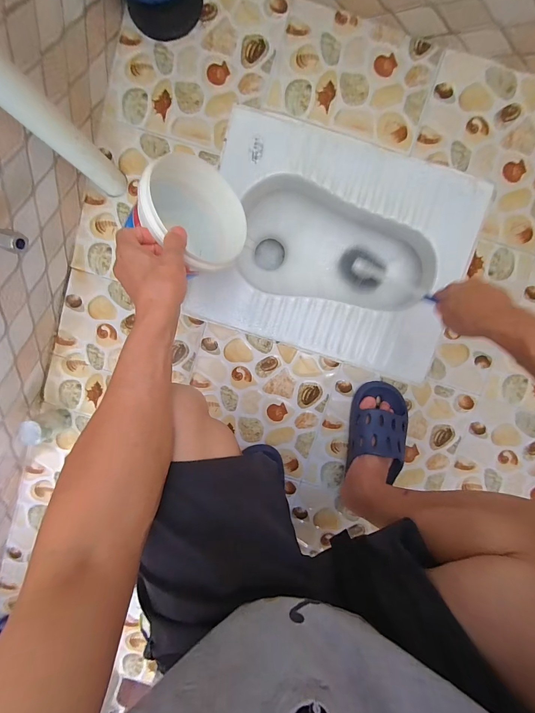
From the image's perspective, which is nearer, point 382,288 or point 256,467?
point 256,467

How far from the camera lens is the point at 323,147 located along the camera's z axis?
58.3 centimetres

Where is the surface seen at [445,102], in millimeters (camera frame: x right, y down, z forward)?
(340, -487, 570)

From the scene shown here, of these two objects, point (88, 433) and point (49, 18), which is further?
point (49, 18)

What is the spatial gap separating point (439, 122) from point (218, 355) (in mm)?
630

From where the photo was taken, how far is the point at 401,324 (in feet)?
2.078

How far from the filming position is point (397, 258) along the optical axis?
2.136ft

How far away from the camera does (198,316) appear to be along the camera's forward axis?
62.2 cm

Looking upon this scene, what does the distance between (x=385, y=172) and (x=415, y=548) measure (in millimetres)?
637

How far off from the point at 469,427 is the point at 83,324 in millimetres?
846

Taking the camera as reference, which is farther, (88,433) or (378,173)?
(378,173)

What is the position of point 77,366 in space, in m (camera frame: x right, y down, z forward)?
(-0.412, 0.023, 0.644)

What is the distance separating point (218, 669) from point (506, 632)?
230 millimetres

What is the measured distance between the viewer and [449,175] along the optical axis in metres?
0.582

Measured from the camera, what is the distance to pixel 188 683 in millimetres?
214

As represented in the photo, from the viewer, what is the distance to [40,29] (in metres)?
0.428

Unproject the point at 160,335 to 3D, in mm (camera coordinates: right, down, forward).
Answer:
(-114, -22, 315)

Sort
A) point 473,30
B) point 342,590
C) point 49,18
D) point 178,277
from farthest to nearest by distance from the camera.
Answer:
point 473,30 → point 49,18 → point 342,590 → point 178,277

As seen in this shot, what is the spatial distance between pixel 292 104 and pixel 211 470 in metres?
0.668

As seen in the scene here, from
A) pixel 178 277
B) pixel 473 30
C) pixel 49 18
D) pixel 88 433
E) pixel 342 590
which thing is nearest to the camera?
pixel 88 433

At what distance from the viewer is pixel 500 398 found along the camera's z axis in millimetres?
625

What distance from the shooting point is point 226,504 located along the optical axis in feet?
1.162

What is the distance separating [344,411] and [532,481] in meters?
0.425
